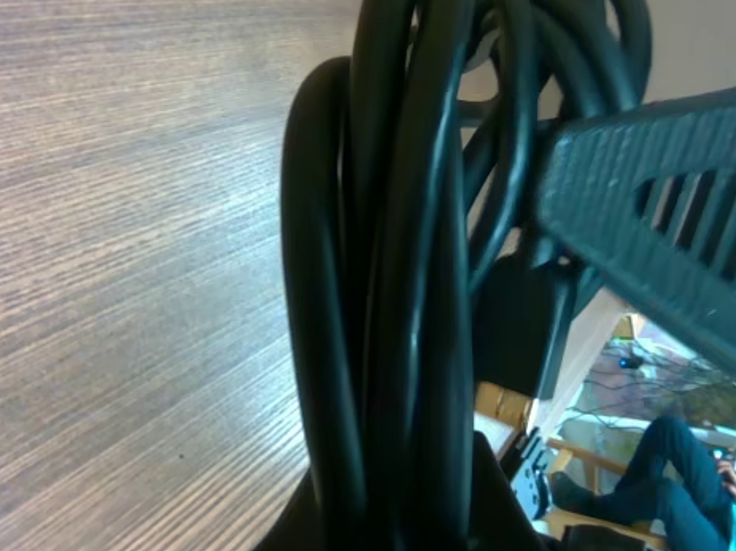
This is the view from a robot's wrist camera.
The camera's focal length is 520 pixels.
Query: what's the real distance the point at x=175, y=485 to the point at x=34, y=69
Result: 22.2 cm
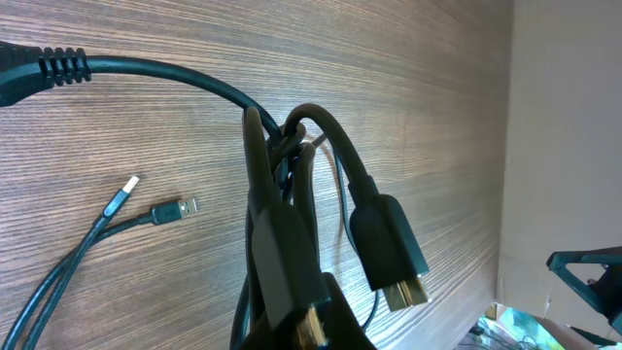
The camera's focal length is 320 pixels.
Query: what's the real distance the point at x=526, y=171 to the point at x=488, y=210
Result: 14.3 cm
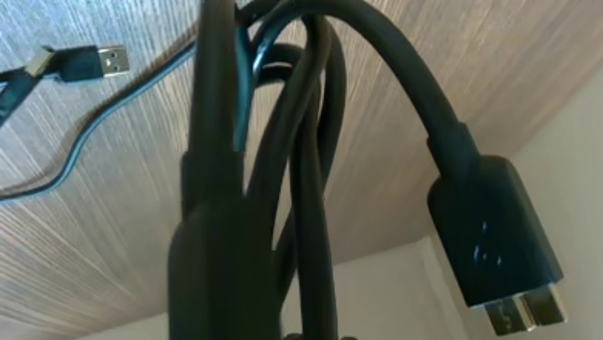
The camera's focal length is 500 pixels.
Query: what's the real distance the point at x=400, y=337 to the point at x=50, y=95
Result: 72.8 cm
